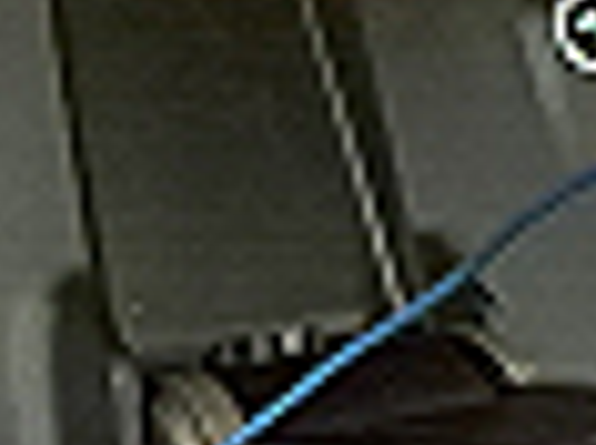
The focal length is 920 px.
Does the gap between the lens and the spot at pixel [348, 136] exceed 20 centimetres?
yes
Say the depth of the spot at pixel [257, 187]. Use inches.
Depth: 20.7 inches.
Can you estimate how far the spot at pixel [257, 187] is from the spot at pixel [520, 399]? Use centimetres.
It comes to 21.8 centimetres.
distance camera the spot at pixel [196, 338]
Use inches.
Approximately 18.8 inches.
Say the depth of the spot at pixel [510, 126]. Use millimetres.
586 millimetres from the camera.
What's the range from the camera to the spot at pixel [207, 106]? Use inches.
It's about 20.9 inches away.
